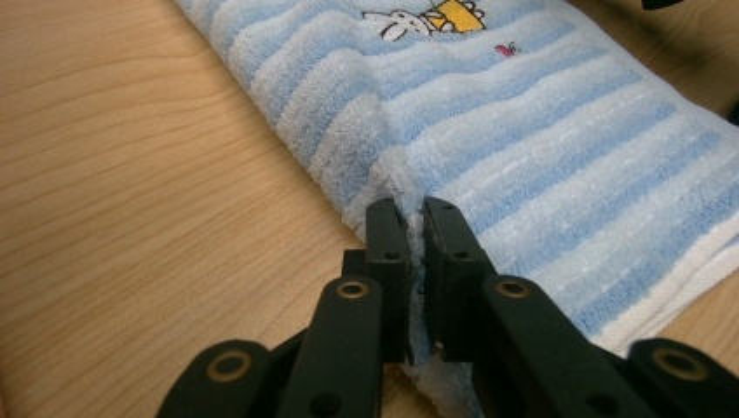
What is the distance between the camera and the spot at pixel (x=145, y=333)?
98 mm
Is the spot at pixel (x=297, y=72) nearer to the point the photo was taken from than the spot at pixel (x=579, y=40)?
Yep
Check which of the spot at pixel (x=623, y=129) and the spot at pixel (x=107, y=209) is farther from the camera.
The spot at pixel (x=623, y=129)
